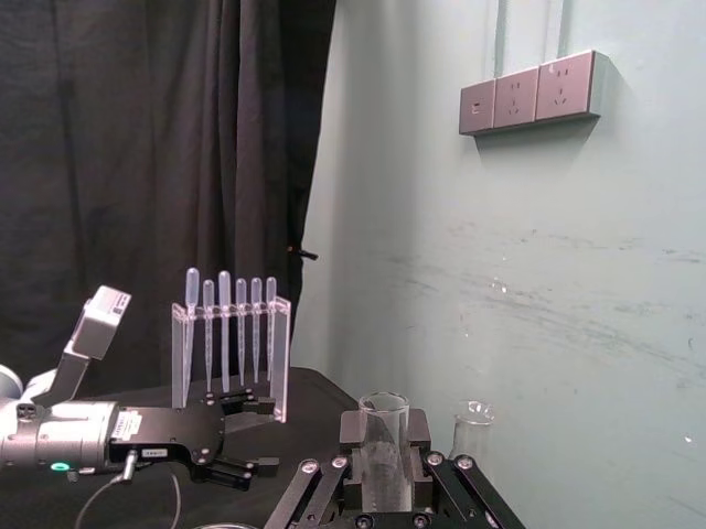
i need the depth for pixel [140, 295]
I need it in cm.
Answer:
117.4
pixel [64, 105] further than 70 cm from cam
(Y/N)
Answer:
Y.
Not the pixel distance, the real one: how far is pixel [671, 67] from pixel [64, 105] in cm?
Answer:
123.7
Give an estimate of the distance between pixel [116, 282] and pixel [263, 299]. I need it in cm.
Answer:
71.1
Give me the range from the camera to pixel [116, 282]. I need it in cm.
Answer:
114.9
Compare the depth of pixel [677, 425] and pixel [558, 345]. Which is farther?
Answer:
pixel [558, 345]
need distance pixel [677, 425] to pixel [558, 345]
I need it in cm.
Answer:
19.4
